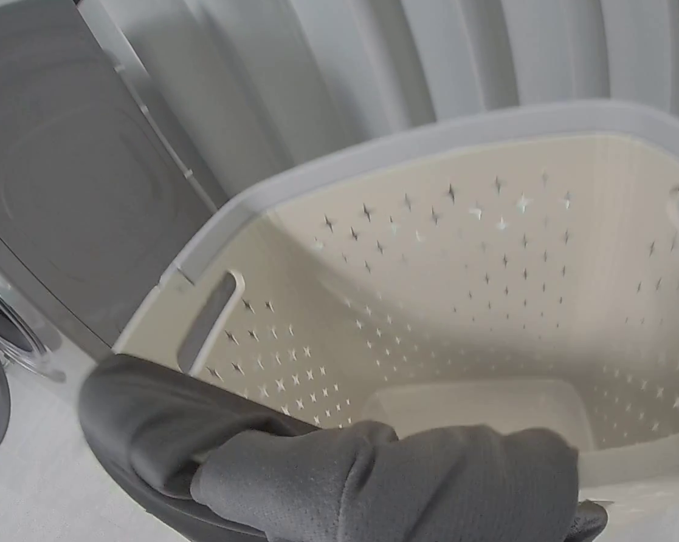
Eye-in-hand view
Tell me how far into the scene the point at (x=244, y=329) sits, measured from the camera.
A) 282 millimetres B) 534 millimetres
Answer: A
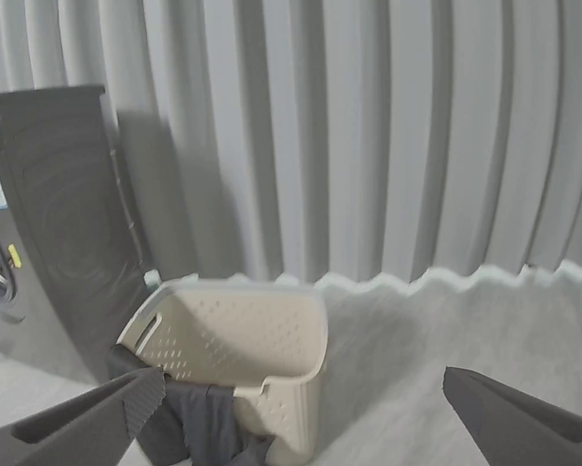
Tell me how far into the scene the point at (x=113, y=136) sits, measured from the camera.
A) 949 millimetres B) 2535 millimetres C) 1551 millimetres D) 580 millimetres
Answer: A
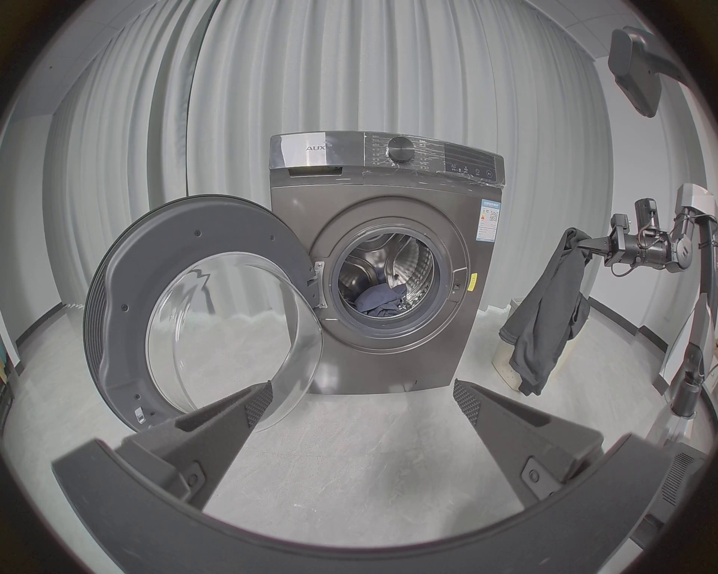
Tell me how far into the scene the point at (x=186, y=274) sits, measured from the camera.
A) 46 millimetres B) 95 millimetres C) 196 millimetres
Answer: C
